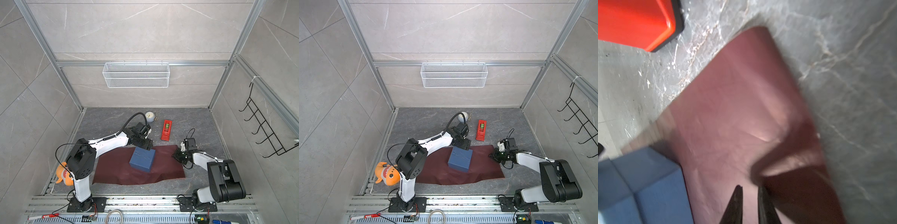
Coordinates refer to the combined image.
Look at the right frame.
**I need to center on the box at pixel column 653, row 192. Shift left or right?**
The box at pixel column 653, row 192 lies to the gripper's left.

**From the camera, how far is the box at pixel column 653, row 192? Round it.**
The box at pixel column 653, row 192 has a depth from the camera of 15cm.

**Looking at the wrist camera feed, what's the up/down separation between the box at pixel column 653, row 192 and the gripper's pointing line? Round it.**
On the wrist cam picture, the box at pixel column 653, row 192 is away from where the fingers aim, vertically, by 5cm down.

